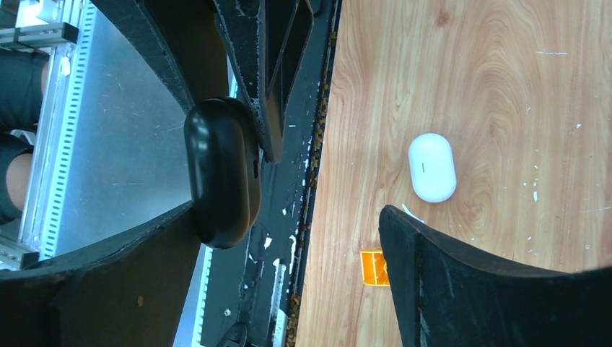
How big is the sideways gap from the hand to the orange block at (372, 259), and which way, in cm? Right 7.3 cm
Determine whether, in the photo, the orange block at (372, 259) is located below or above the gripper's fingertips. Below
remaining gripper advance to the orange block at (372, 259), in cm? 4.4 cm
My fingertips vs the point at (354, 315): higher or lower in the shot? Higher
